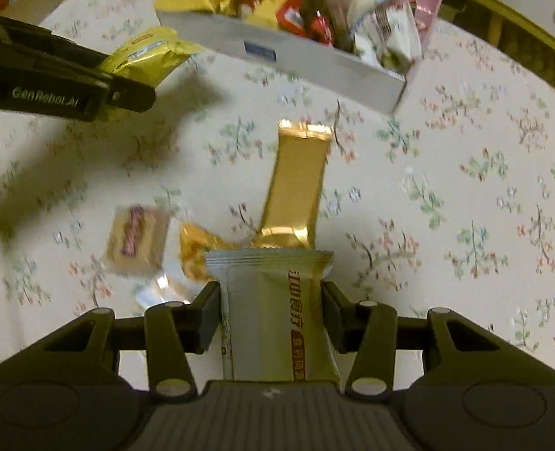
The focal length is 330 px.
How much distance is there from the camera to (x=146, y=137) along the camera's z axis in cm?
25.4

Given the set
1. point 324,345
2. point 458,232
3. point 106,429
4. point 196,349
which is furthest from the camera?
point 458,232

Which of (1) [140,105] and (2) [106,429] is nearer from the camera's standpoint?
(2) [106,429]

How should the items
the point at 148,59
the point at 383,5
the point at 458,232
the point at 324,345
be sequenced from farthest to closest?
1. the point at 383,5
2. the point at 458,232
3. the point at 148,59
4. the point at 324,345

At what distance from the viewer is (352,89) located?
24.8cm

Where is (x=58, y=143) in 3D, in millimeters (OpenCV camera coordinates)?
(-207, -76, 258)

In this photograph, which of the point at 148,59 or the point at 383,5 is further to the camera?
the point at 383,5

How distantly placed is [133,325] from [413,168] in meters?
0.223

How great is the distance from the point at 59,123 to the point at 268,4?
23.1 centimetres

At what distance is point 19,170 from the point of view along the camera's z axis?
24.9 centimetres

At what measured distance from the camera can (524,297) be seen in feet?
0.660

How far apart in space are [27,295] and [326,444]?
0.270m

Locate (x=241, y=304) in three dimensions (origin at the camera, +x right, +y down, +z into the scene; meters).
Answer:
(-0.014, 0.032, 0.129)

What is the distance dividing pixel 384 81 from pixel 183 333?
0.718 feet

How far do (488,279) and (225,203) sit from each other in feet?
0.663

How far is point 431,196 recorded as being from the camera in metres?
0.230

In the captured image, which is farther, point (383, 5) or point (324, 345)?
point (383, 5)

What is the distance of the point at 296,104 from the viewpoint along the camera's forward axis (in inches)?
10.17

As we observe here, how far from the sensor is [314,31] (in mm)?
232

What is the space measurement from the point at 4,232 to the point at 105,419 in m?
0.288

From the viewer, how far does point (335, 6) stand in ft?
0.756

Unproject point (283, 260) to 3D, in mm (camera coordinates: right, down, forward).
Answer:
(3, 15, 139)

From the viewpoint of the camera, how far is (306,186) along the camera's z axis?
8.79 inches
